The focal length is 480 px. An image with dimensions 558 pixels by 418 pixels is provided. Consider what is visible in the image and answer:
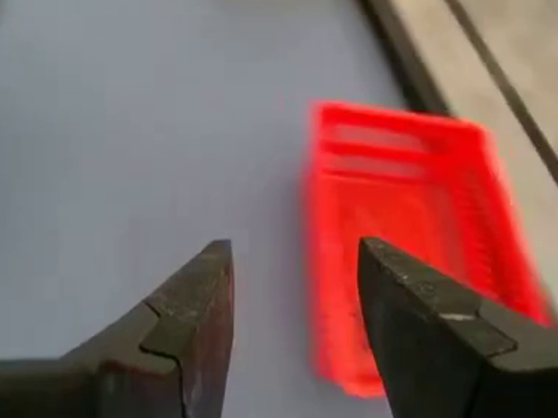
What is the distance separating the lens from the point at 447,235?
0.313 meters

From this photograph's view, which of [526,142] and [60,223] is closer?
[60,223]

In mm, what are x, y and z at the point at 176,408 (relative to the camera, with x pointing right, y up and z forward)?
(-12, -24, 58)

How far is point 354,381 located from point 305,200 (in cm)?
12.6

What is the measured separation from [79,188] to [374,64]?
0.241 meters

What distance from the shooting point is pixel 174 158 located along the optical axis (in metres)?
0.291

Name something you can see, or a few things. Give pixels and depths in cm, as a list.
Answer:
- red plastic bin (412,211): 32.3 cm

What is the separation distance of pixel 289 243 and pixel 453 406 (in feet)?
0.723

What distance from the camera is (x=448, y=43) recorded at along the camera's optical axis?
176.4 centimetres

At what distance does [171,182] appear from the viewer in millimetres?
283

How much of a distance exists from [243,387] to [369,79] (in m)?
0.242

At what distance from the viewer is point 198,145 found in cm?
30.0

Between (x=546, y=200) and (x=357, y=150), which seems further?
(x=546, y=200)

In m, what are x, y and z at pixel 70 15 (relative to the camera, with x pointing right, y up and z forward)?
(-0.142, 0.132, 0.315)

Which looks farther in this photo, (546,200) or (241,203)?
(546,200)

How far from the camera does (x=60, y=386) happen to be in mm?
34

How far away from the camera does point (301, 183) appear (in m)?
0.309

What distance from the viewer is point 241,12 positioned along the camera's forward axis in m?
0.363
